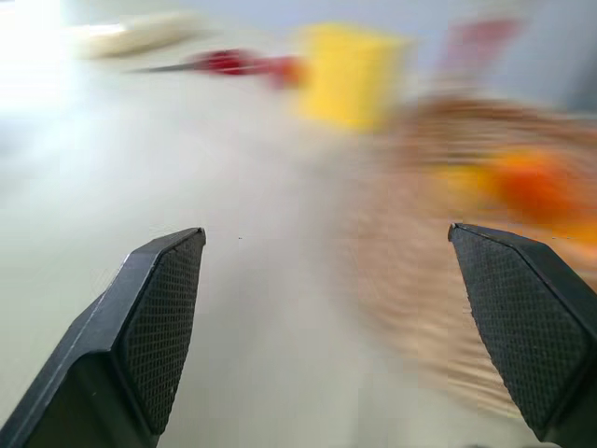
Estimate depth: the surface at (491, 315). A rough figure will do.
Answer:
It's 3 inches away.
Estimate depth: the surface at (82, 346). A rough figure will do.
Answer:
It's 2 inches away.
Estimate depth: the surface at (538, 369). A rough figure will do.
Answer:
It's 3 inches away.
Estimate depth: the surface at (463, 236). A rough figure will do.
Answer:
It's 4 inches away.
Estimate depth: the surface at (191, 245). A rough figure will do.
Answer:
It's 4 inches away.
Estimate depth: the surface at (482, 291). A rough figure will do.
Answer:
It's 3 inches away.
